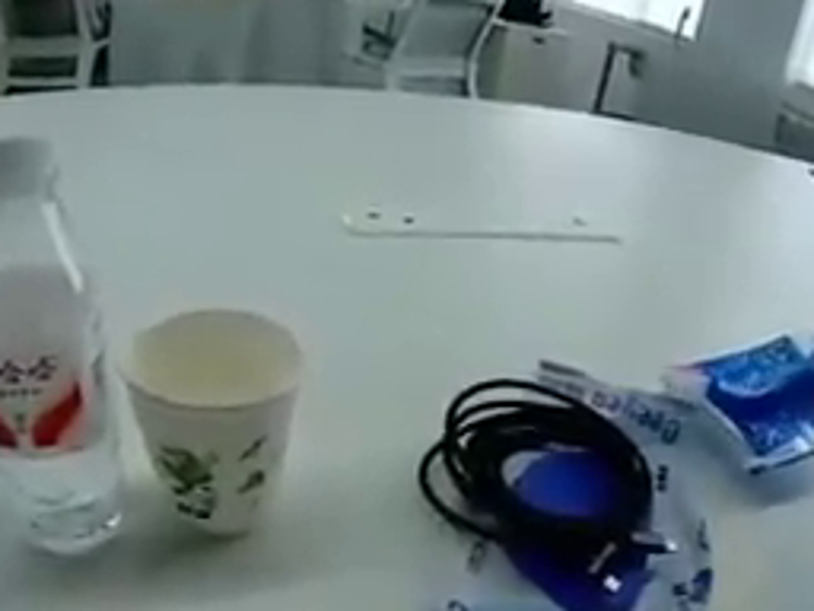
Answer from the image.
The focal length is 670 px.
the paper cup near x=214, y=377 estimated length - 93 mm
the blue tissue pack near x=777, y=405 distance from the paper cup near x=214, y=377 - 326 mm
